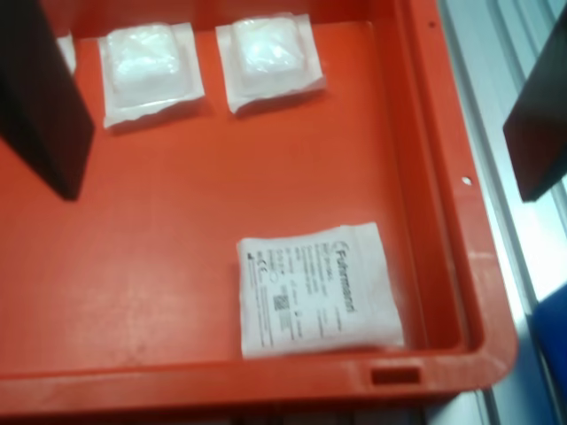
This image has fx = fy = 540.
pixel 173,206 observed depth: 356 mm
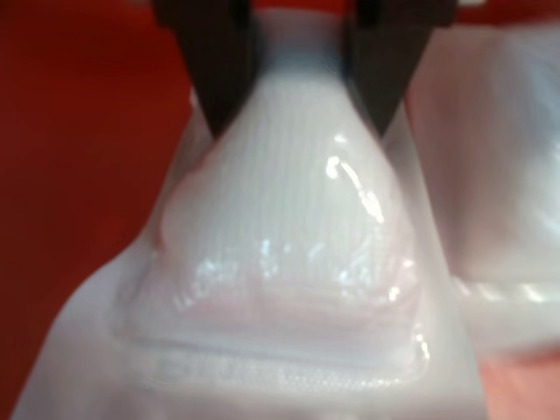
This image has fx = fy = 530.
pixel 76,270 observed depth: 107 mm
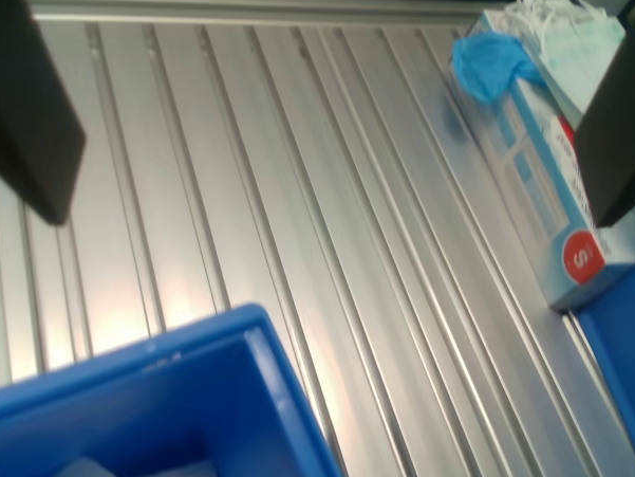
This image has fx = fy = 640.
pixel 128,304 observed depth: 367 mm
